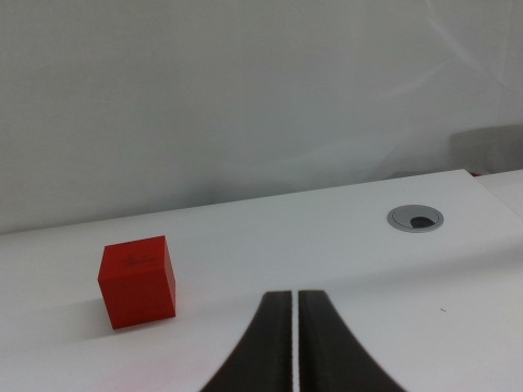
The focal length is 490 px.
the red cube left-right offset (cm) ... 11.9 left
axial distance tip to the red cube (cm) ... 23.3
